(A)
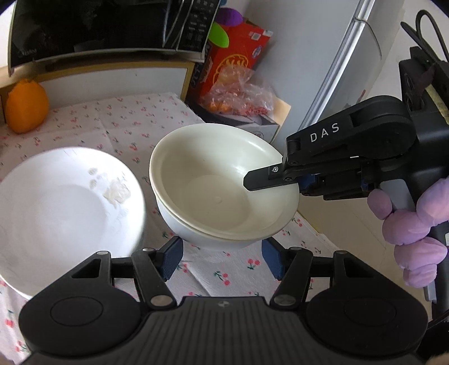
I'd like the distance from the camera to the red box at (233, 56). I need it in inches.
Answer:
About 23.9in.
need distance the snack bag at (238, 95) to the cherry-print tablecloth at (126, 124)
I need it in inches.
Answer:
roughly 16.8in
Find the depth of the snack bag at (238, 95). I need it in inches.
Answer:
About 25.2in from the camera.
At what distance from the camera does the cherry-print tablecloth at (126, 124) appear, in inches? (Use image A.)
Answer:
About 13.1in.
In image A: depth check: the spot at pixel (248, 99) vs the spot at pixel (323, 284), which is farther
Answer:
The spot at pixel (248, 99) is further.
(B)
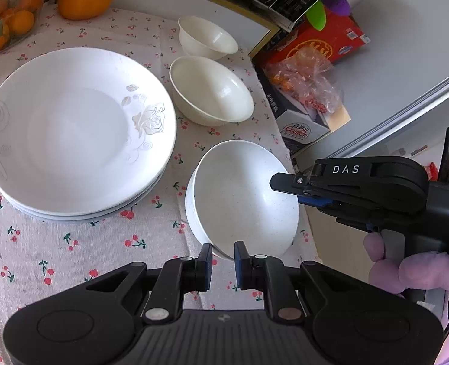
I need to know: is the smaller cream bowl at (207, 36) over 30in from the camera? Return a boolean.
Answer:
false
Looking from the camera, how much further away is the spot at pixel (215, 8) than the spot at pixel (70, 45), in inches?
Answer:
Just about 6.3in.
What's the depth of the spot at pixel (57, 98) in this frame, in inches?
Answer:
It's 6.4in away.
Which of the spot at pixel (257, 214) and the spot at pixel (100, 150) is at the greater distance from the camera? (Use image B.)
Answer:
Probably the spot at pixel (257, 214).
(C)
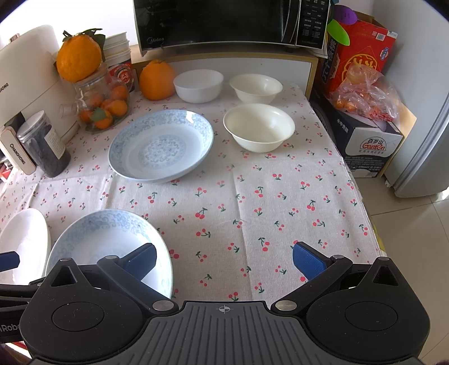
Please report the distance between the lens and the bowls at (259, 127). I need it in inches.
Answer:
The camera is 14.0in from the bowls at (259, 127).
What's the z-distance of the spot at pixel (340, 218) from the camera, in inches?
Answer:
It's roughly 10.1in from the lens.
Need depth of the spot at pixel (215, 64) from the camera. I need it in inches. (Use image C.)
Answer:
Around 18.2in.
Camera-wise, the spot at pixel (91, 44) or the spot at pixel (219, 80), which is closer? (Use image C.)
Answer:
The spot at pixel (91, 44) is closest.
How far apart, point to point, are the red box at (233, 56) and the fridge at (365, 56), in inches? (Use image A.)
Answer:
That's roughly 20.6in.
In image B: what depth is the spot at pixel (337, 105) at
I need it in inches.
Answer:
24.0in or so.
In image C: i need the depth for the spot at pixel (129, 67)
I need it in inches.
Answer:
The depth is 15.8in.
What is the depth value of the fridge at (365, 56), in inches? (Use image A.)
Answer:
It's roughly 21.3in from the lens.
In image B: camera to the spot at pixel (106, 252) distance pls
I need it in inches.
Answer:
It's about 5.9in away.
